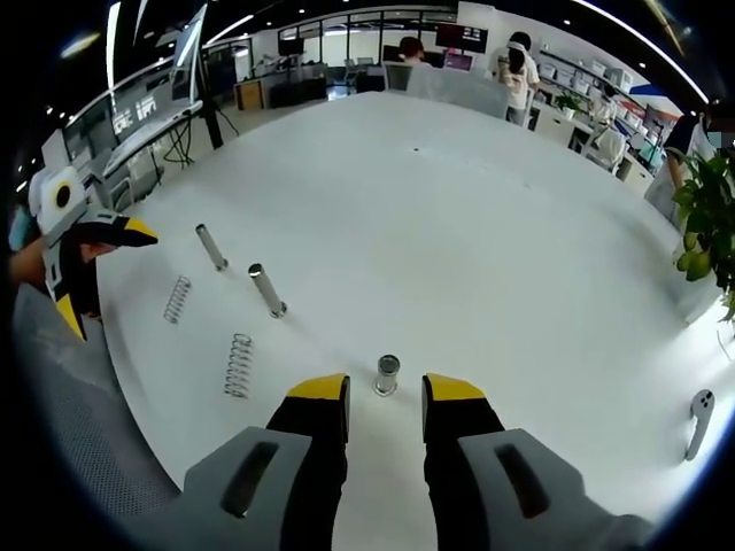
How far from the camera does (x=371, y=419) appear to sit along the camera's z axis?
0.148 m

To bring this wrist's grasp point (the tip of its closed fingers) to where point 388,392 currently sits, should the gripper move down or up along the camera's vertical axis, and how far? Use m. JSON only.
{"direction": "down", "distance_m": 0.025}

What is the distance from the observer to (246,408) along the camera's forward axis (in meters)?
0.145

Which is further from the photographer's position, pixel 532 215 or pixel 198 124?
pixel 198 124

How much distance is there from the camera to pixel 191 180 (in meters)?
0.385

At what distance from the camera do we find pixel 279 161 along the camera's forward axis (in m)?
0.400

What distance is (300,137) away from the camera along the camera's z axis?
1.592 ft

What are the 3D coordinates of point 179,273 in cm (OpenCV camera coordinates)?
(-24.1, 0.5, 22.6)

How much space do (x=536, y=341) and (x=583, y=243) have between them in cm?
22.3

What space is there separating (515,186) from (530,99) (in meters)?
2.430

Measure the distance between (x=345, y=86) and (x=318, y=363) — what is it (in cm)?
579.3

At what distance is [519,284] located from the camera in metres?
0.225

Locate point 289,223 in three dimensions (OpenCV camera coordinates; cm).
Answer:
(-10.5, -5.7, 27.9)

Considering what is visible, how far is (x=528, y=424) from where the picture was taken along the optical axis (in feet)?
0.446

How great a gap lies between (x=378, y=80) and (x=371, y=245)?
455.3 cm

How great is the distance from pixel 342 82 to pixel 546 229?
5826mm

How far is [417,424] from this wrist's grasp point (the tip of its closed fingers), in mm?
56

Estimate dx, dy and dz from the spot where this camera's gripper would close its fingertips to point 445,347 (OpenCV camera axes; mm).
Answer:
(50, 0, 58)

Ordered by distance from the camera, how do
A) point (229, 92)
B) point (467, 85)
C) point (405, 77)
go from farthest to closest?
point (229, 92) > point (405, 77) > point (467, 85)

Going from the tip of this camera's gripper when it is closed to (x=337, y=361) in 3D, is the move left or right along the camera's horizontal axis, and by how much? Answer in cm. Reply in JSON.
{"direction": "left", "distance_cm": 3.5}

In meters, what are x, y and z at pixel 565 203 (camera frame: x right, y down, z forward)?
(0.354, -0.125, 0.345)

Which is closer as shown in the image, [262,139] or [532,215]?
[532,215]

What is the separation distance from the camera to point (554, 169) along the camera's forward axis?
0.454 metres

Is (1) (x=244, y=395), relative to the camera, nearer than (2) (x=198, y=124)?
Yes

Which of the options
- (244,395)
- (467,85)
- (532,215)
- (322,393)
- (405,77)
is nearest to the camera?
(322,393)

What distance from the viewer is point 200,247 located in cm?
25.4

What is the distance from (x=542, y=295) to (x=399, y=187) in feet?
0.770
